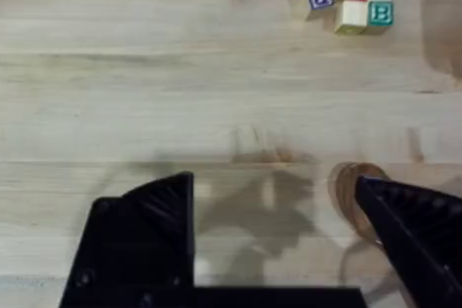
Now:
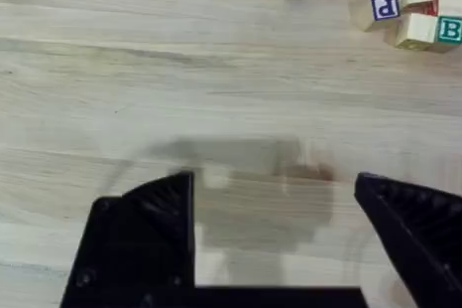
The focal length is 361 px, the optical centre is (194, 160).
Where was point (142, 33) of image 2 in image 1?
[95, 38]
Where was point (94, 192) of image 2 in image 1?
[62, 196]
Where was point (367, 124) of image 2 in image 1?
[316, 106]
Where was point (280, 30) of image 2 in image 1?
[227, 25]
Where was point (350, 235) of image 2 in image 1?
[312, 213]
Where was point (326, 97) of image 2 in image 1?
[276, 85]
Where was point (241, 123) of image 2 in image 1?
[199, 116]
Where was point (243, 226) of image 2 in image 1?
[210, 214]
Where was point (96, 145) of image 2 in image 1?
[59, 150]
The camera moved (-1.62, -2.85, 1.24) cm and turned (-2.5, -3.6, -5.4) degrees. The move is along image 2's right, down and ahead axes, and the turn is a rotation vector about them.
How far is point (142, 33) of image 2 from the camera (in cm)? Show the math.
Match in image 1: (95, 38)
Lens distortion: small
Without the rotation = (95, 38) rotated by (2.5, 3.6, 5.4) degrees = (130, 14)
Disparity in y = 14 - 33 = -19 px
Pixels from centre = 14 - 160 = -146 px
Depth = (focal length × move down - pixels from centre × move ahead) / disparity = (361 × (-2.85) - (-146) × 1.24) / (-19) = (-1028.85 - (-181.04)) / (-19) = -847.81 / (-19) = 44.6 cm
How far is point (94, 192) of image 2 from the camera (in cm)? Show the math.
Match in image 1: (62, 196)
Lens distortion: small
Without the rotation = (62, 196) rotated by (2.5, 3.6, 5.4) degrees = (85, 168)
Disparity in y = 168 - 192 = -24 px
Pixels from centre = 168 - 160 = 8 px
Depth = (focal length × move down - pixels from centre × move ahead) / disparity = (361 × (-2.85) - 8 × 1.24) / (-24) = (-1028.85 - 9.92) / (-24) = -1038.77 / (-24) = 43.3 cm
